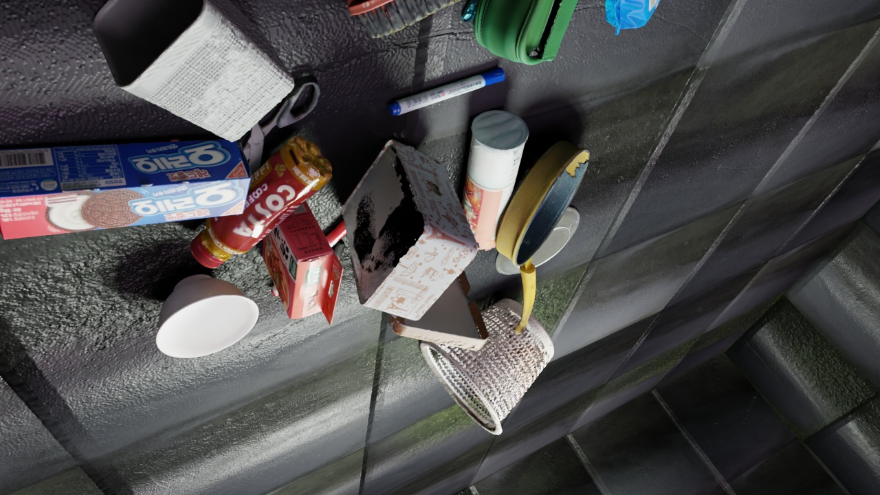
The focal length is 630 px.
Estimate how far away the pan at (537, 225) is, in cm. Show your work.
Edges: (584, 148), (515, 331)
Physical size parallel to the image plane ≈ 30.3 cm
Size in pixels = √((584 − 515)² + (331 − 148)²) = 196 px
Distance = focal length × physical size / size in pixels = 630 × 30.3 / 196 = 97.4 cm
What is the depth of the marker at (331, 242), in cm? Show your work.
Edges: (314, 217), (273, 295)
Physical size parallel to the image plane ≈ 11.7 cm
Size in pixels = √((314 − 273)² + (295 − 217)²) = 88 px
Distance = focal length × physical size / size in pixels = 630 × 11.7 / 88 = 83.8 cm
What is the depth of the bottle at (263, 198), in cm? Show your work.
Edges: (197, 262), (319, 149)
Physical size parallel to the image plane ≈ 17.6 cm
Size in pixels = √((319 − 197)² + (262 − 149)²) = 166 px
Distance = focal length × physical size / size in pixels = 630 × 17.6 / 166 = 66.8 cm
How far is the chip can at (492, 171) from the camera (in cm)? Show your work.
Edges: (516, 115), (478, 249)
Physical size parallel to the image plane ≈ 19.0 cm
Size in pixels = √((516 − 478)² + (249 − 115)²) = 139 px
Distance = focal length × physical size / size in pixels = 630 × 19.0 / 139 = 86.1 cm
